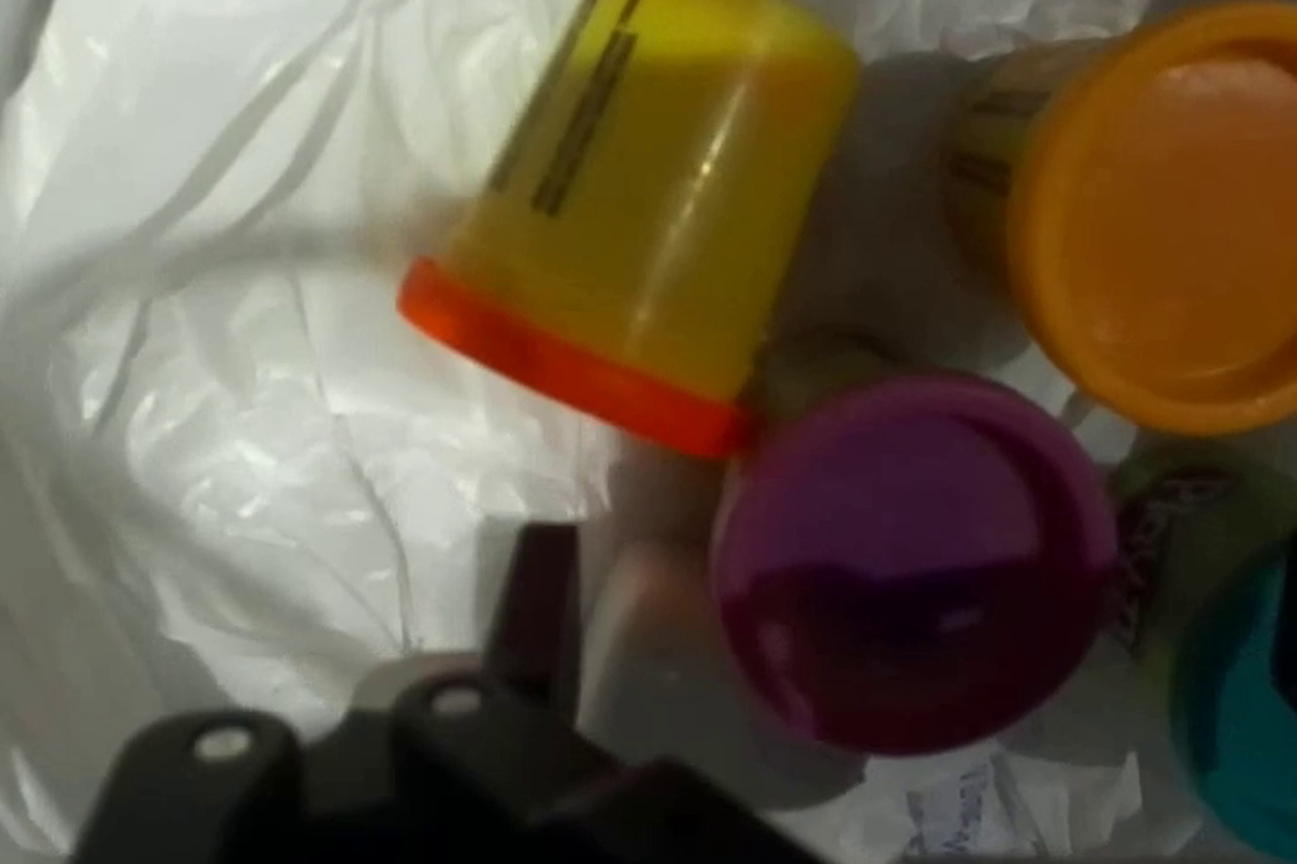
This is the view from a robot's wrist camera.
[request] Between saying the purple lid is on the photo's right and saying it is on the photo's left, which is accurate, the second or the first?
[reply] the first
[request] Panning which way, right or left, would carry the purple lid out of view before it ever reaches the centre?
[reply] left
